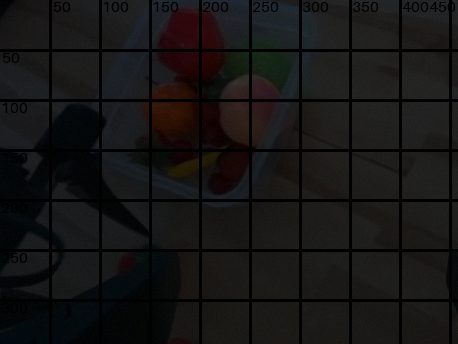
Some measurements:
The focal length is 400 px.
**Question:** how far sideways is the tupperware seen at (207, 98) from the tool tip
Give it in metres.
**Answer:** 0.082 left

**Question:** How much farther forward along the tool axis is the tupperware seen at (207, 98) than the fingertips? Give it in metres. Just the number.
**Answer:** 0.266

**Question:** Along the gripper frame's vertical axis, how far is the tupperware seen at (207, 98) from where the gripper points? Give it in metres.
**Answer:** 0.016 up

